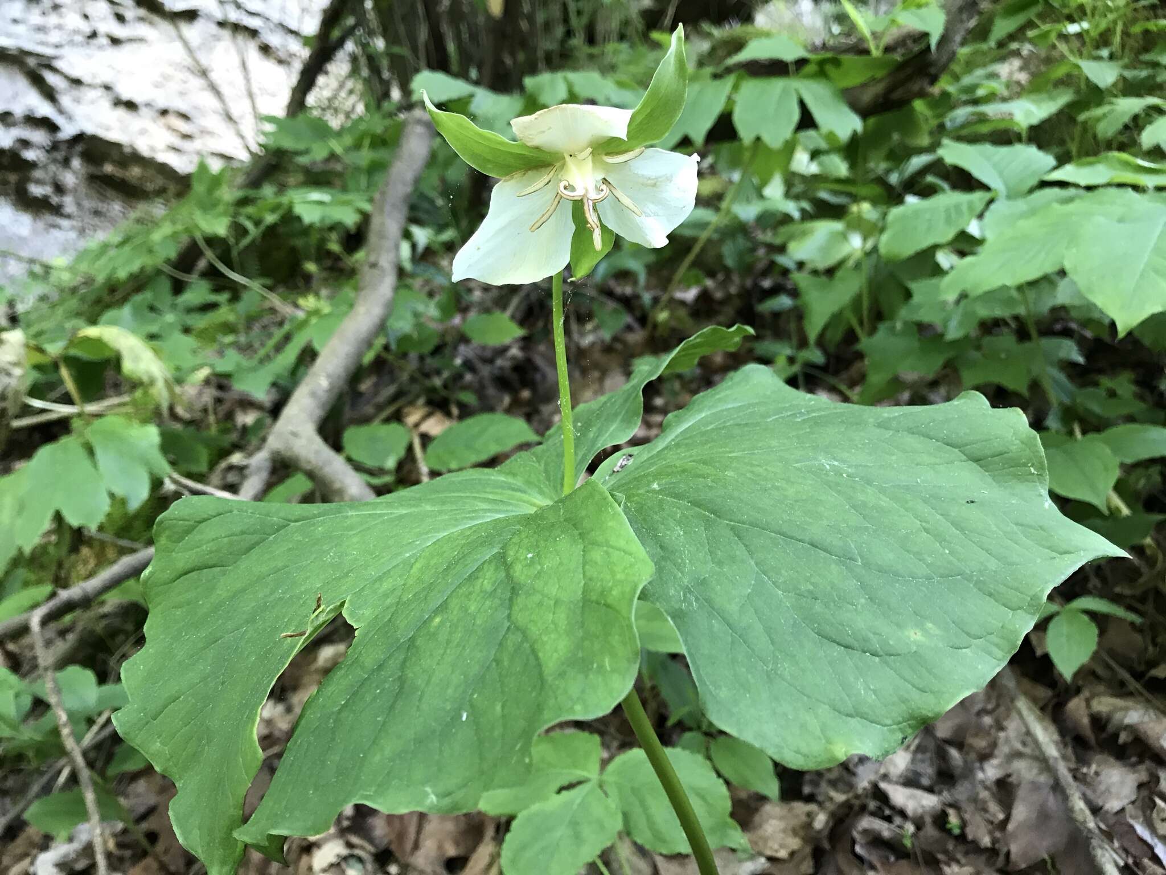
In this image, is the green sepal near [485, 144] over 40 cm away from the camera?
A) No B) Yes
A
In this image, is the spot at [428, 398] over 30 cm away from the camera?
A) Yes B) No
A
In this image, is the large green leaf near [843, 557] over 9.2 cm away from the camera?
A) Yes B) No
A
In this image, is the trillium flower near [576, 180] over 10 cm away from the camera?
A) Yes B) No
A
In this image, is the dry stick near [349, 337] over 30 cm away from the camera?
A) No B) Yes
B
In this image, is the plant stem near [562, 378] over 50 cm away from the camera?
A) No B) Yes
A
